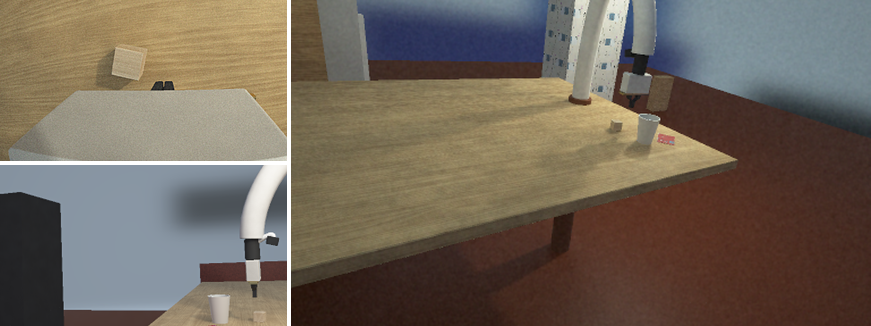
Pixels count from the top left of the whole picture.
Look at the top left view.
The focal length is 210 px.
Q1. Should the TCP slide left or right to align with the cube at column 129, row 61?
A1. left

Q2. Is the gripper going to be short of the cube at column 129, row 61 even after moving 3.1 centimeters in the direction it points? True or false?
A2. true

